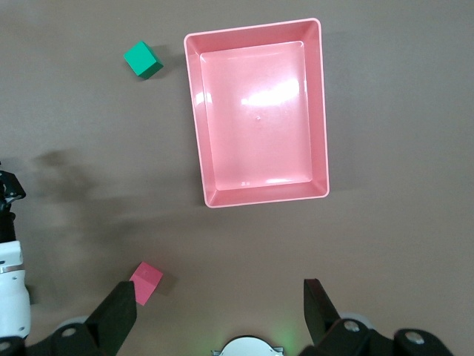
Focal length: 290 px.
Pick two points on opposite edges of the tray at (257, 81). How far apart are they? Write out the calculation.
Real size ≈ 32.5 cm
Edges: (251, 26), (273, 201)
Size in pixels = √((273 − 251)² + (201 − 26)²) = 176 px
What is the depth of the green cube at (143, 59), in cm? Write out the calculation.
Real size ≈ 5.2 cm
Edges: (132, 68), (153, 52)
Size in pixels = √((153 − 132)² + (68 − 52)²) = 26 px
Distance = focal length × real size ÷ size in pixels = 290 × 5.2 ÷ 26 = 58.0 cm
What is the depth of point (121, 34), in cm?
59.4
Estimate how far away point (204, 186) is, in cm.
55.8
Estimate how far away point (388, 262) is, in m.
0.677
